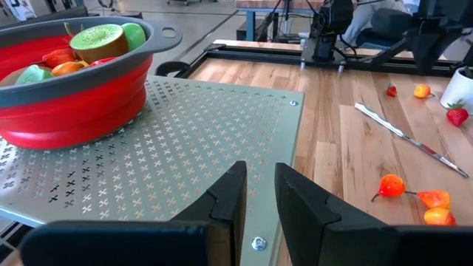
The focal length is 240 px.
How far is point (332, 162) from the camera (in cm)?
40.9
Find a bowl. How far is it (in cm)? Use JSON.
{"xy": [61, 111], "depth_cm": 17.9}
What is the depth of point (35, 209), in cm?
17.3
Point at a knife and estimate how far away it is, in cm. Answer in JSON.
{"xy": [360, 106], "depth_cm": 53.4}
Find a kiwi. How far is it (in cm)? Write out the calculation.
Position in the image: (99, 43)
Endpoints: (74, 49), (125, 36)
Apparent span = √((125 − 74)² + (49 − 36)²) = 53 px
Real span ≈ 4.7 cm
Depth = focal length × real span ÷ apparent span = 240 × 4.7 ÷ 53 = 21.3 cm
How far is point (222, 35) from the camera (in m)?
3.54
